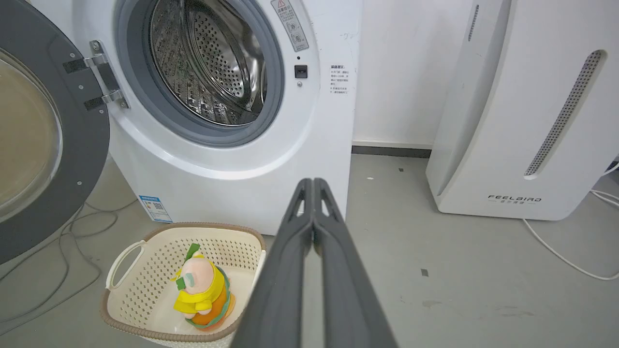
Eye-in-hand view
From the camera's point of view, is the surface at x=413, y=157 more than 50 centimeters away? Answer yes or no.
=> yes
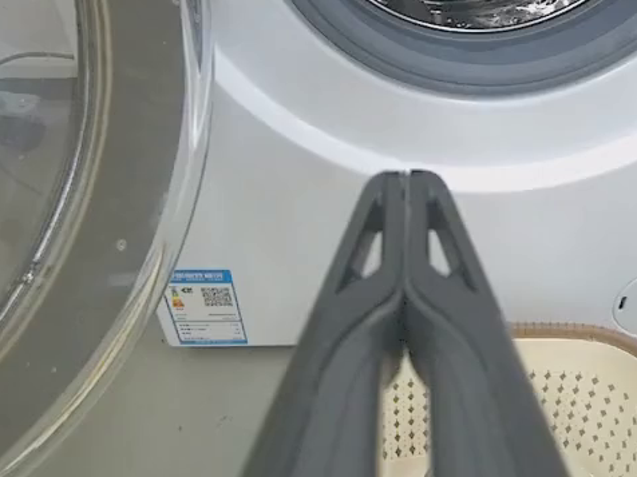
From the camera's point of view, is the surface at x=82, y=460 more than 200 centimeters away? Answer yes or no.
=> no
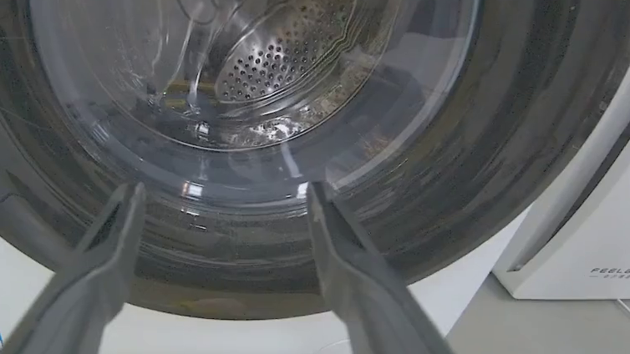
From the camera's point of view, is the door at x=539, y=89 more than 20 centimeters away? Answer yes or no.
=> yes
